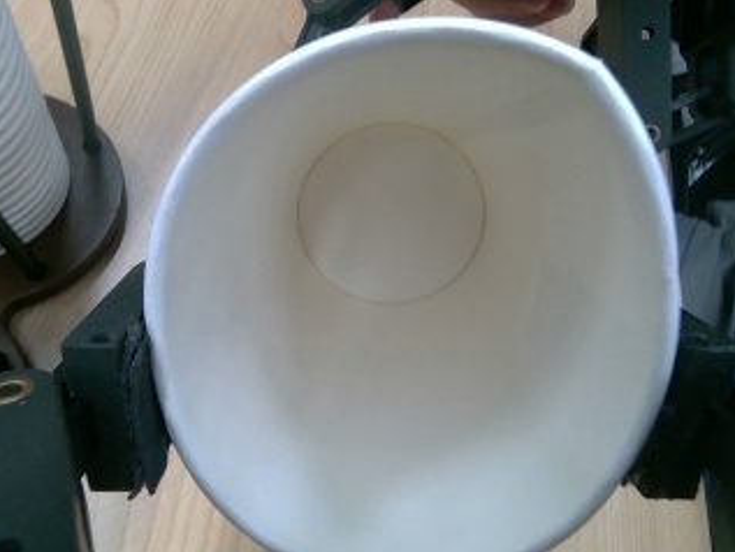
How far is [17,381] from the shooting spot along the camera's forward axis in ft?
0.206

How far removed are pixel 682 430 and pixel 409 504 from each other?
41 millimetres

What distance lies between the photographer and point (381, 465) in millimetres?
88

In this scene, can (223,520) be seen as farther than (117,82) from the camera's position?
No

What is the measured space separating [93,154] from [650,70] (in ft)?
0.690

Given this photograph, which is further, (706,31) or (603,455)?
(706,31)

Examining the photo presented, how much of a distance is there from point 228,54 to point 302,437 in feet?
0.824

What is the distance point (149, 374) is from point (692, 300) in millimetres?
328

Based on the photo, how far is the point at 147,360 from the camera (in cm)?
7.1

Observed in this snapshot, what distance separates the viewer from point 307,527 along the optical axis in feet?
0.255

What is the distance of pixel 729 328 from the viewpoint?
284mm

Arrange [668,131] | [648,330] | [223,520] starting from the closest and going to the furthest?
[648,330]
[668,131]
[223,520]

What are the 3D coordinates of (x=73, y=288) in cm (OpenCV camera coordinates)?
(-12.3, 0.5, 19.9)

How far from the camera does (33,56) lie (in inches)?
9.44

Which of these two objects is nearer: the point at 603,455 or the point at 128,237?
the point at 603,455

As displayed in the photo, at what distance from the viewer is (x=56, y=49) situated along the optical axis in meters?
0.245

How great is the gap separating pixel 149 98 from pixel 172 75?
0.020 metres

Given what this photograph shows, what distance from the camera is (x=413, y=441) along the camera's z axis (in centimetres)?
9.2

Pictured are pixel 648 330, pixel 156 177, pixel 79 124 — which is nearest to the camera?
pixel 648 330

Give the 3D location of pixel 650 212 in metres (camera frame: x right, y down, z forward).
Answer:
(0.035, -0.008, 0.066)

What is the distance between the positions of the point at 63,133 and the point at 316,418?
198 millimetres

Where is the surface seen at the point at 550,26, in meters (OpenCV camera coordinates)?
(0.128, -0.176, 0.368)

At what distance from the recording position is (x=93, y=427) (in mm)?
66
